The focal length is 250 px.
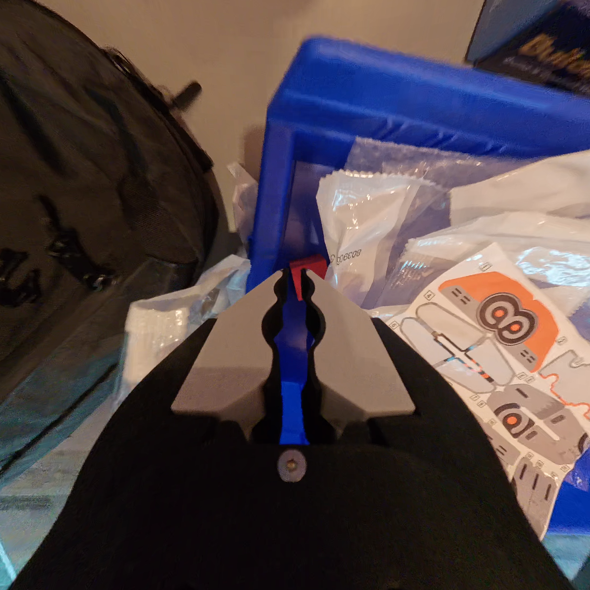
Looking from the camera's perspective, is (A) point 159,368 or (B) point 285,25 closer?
(A) point 159,368

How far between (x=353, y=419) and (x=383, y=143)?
119 millimetres

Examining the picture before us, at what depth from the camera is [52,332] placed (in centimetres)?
12.5

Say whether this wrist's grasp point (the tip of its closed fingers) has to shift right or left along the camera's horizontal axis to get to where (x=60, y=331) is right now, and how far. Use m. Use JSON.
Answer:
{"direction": "left", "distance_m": 0.118}

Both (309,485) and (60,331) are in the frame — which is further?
(60,331)

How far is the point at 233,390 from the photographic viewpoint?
0.223 ft

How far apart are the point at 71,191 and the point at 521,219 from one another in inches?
8.43

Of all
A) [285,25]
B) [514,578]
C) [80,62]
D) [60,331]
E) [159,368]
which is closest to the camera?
[514,578]

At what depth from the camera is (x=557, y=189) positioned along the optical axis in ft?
0.308

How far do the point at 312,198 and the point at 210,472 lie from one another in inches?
6.50

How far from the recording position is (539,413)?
0.140 m

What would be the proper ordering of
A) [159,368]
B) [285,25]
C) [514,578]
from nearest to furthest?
1. [514,578]
2. [159,368]
3. [285,25]

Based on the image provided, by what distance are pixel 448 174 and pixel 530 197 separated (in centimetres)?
3.2

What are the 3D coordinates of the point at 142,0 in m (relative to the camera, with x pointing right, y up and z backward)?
(-0.089, 0.171, -0.144)

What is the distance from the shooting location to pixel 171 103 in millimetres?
150

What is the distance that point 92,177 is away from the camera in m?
0.129

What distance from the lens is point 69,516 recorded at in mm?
46

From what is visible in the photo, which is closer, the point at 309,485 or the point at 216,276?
the point at 309,485

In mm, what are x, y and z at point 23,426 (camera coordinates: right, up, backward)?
(-153, -74, -140)

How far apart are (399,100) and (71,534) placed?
145mm

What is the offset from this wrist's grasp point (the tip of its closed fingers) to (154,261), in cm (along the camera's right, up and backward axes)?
(-6.8, 0.1, 3.4)

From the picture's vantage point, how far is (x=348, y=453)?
0.051 m

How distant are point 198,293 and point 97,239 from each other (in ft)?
0.209

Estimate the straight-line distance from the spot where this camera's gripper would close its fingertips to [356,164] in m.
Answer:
0.065

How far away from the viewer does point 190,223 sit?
11.5cm

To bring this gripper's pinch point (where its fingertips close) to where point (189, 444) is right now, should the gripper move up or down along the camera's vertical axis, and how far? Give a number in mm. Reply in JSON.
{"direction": "down", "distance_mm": 49}

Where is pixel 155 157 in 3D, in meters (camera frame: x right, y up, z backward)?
(-0.062, 0.061, -0.110)
